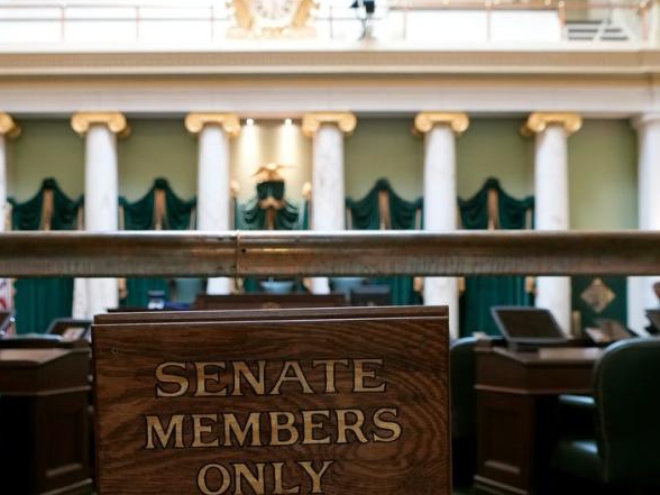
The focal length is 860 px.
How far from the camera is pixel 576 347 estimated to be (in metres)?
6.26

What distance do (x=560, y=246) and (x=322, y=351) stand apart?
36cm

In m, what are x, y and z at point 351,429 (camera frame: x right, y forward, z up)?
(0.03, 1.07, -0.23)

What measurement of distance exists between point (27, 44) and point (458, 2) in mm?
8130

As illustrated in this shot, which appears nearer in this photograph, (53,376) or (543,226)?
(53,376)

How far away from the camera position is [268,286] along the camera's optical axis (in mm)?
11513

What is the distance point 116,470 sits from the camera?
1019 millimetres

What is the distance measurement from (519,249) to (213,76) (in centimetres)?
1505

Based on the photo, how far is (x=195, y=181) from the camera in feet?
55.1

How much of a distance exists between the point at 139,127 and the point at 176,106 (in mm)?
1434

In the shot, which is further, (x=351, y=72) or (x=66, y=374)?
(x=351, y=72)

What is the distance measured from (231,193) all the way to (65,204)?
3.13 meters

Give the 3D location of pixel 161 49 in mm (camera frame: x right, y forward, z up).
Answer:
(-3020, 15373, 3501)

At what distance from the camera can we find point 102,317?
101 cm

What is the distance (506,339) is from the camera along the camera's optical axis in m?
5.38

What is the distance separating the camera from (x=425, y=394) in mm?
1076

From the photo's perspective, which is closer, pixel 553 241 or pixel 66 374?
pixel 553 241

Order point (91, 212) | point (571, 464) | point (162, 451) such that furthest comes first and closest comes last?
point (91, 212) → point (571, 464) → point (162, 451)

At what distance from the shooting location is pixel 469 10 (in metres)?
17.0

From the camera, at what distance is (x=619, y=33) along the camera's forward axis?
56.1 ft

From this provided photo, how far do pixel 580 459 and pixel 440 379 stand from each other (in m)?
3.53

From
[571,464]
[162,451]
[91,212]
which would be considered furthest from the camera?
[91,212]

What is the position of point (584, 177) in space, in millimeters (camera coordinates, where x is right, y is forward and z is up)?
(4842, 17361, 1308)
